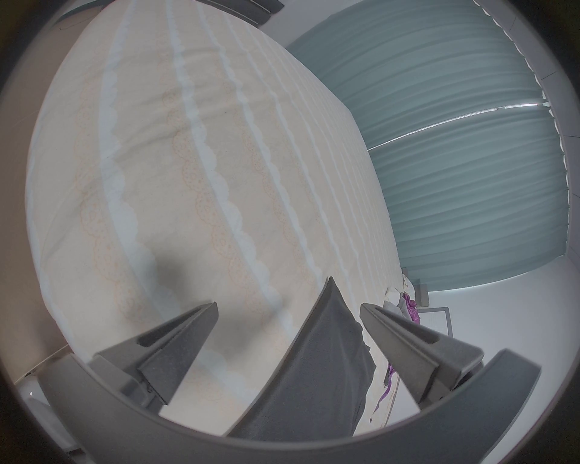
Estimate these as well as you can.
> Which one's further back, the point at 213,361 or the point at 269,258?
The point at 269,258.
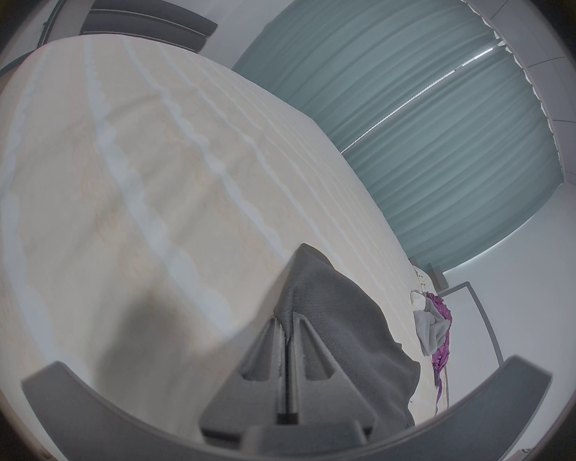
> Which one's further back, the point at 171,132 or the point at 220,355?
The point at 171,132.
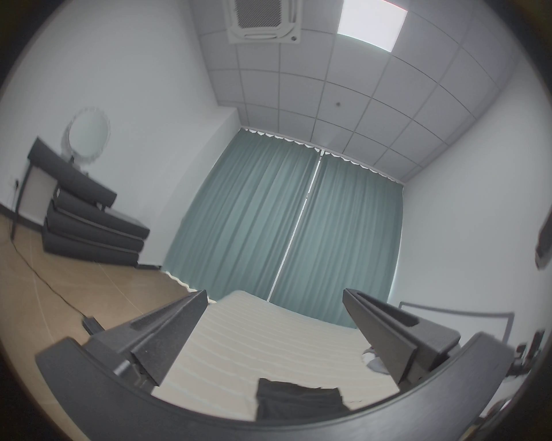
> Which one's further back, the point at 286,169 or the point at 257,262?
The point at 286,169.
